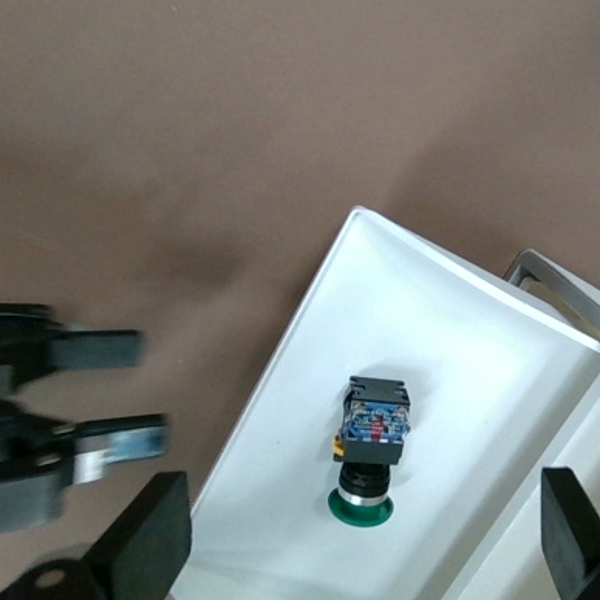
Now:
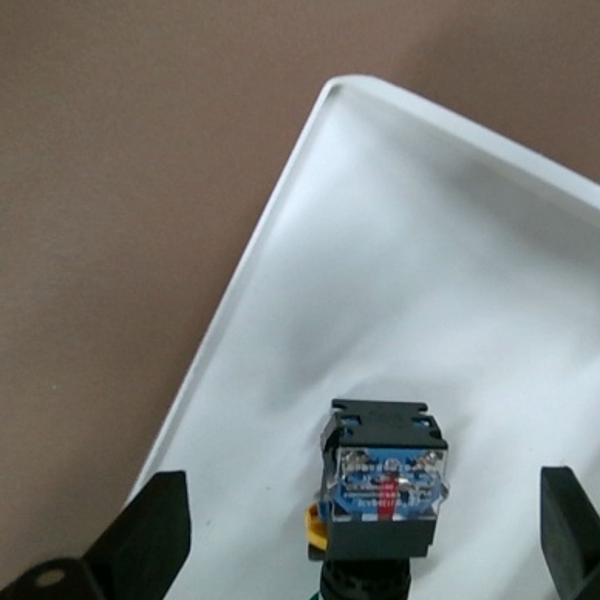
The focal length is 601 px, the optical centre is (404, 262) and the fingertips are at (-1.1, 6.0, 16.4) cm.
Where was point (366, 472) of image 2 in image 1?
[365, 415]
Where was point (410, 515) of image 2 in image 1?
[389, 440]
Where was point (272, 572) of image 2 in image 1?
[313, 477]
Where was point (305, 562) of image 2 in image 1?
[331, 463]
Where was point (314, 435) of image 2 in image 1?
[339, 396]
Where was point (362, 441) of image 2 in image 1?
[364, 398]
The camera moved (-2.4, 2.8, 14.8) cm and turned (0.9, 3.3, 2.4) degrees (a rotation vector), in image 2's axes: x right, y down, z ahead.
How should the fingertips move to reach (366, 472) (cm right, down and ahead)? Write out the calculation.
In image 1: (365, 415)
Lens distortion: small
Corrected for the turn = (365, 415) rotated by (-0.9, -3.3, -2.4) degrees = (337, 428)
Shift in y = 428 - 472 = -44 px
Pixels from centre = 428 - 262 = 166 px
Depth = (focal length * move down - pixels from centre * move ahead) / shift = (601 * 2.8 - 166 * 14.8) / (-44) = (1682.8 - 2456.8) / (-44) = -774 / (-44) = 17.6 cm
Right of the camera = (x - centre x) * depth / focal length = (366 - 404) * 17.6 / 601 = -1.1 cm
Down from the camera = (y - centre y) * depth / focal length = (472 - 262) * 17.6 / 601 = 6.1 cm
From the fingertips = (right, down, depth) - fingertips = (-1.1, 6.1, 17.6) - (-1.1, 6.0, 16.4) = (0.0, 0.1, 1.2) cm
Is that point where the fingertips would close? maybe
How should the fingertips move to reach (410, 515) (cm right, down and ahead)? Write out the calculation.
In image 1: (389, 440)
Lens distortion: small
Corrected for the turn = (389, 440) rotated by (-0.9, -3.3, -2.4) degrees = (362, 452)
Shift in y = 452 - 515 = -63 px
Pixels from centre = 452 - 262 = 190 px
Depth = (focal length * move down - pixels from centre * move ahead) / shift = (601 * 2.8 - 190 * 14.8) / (-63) = (1682.8 - 2812) / (-63) = -1129.2 / (-63) = 17.9 cm
Right of the camera = (x - centre x) * depth / focal length = (410 - 404) * 17.9 / 601 = 0.2 cm
Down from the camera = (y - centre y) * depth / focal length = (515 - 262) * 17.9 / 601 = 7.5 cm
From the fingertips = (right, down, depth) - fingertips = (0.2, 7.5, 17.9) - (-1.1, 6.0, 16.4) = (1.3, 1.5, 1.5) cm
Is that point where the fingertips would close? no
